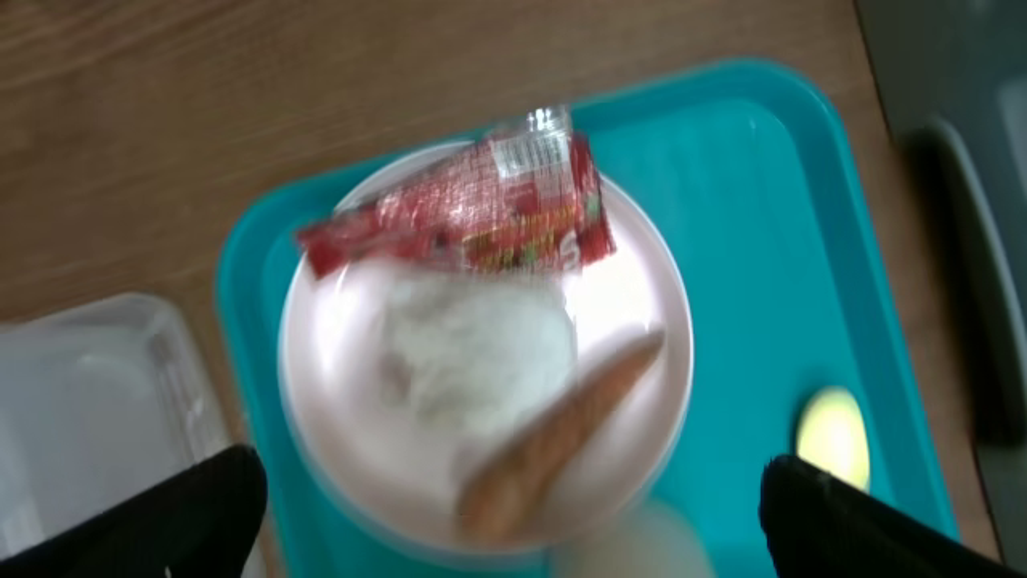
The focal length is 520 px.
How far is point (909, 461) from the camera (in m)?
0.240
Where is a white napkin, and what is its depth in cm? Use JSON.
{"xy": [474, 344], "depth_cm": 23.1}
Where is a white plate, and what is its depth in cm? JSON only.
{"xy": [323, 419], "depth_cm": 24.7}
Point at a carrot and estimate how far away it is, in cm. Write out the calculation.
Location: (554, 434)
Opposite edges: (466, 533), (662, 336)
Apparent size = sqrt((662 - 466)^2 + (533 - 336)^2) = 278 px
Physical size: about 12.5 cm
Depth = focal length * physical size / apparent size = 520 * 12.5 / 278 = 23.4 cm
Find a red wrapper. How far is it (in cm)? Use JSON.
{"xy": [474, 212], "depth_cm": 21.9}
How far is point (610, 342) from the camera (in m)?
0.250
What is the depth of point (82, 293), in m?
0.269
